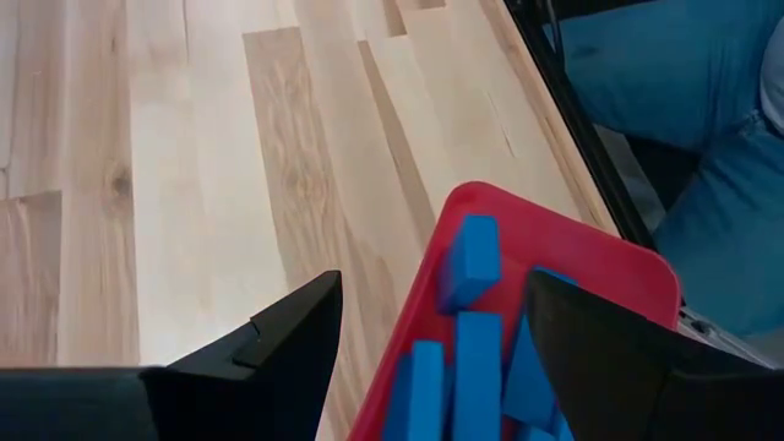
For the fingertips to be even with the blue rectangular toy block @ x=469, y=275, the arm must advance 5.2 centimetres.
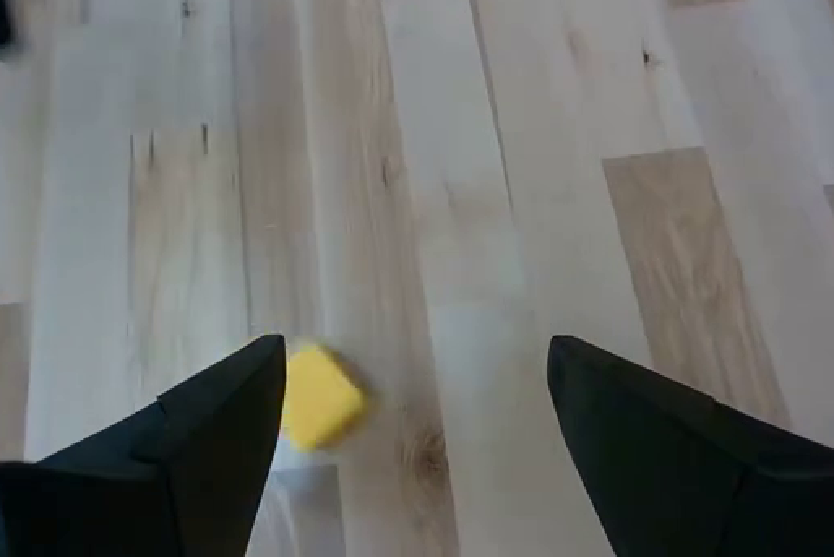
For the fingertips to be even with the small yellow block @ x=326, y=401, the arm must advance 6.3 centimetres.
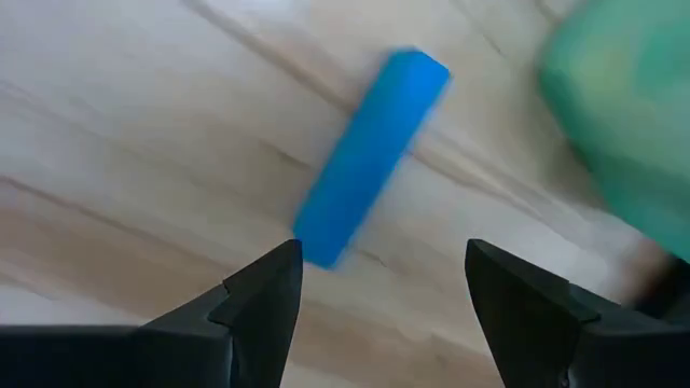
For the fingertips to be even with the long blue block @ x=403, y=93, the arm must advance 3.2 centimetres.
